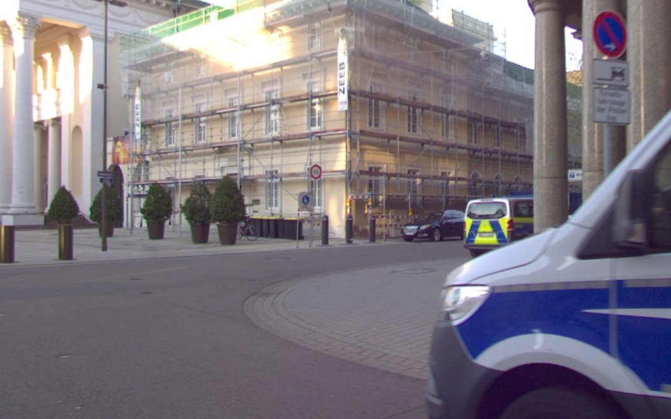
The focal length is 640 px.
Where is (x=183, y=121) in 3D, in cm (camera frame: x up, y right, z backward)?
(545, -951, -4146)

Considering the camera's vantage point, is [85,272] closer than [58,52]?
Yes

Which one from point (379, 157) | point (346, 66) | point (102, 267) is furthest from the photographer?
point (379, 157)

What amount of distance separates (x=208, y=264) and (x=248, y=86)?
69.7 ft

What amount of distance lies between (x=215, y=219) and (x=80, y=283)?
1427 cm

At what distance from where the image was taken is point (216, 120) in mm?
40594

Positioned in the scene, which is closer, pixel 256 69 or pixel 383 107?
pixel 383 107

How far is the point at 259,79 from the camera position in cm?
3758

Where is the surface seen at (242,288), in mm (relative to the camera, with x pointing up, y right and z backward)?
(-1578, -1882, -13451)

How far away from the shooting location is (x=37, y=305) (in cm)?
1097

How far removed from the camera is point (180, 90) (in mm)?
41847

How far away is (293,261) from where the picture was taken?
787 inches

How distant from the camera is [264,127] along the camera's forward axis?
37294 mm

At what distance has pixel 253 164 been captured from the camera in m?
37.8

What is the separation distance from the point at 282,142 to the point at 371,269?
18.8 m

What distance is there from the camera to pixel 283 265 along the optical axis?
1838 cm

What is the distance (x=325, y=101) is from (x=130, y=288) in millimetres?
21749

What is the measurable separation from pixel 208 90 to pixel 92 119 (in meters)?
14.9

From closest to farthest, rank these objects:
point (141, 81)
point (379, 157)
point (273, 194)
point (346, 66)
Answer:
point (346, 66) → point (379, 157) → point (273, 194) → point (141, 81)

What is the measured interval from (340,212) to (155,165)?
1813 cm

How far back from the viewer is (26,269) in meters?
17.3

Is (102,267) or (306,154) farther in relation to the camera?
(306,154)

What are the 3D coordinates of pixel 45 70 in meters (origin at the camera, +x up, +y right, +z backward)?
(12.07, -25.49, -59.04)
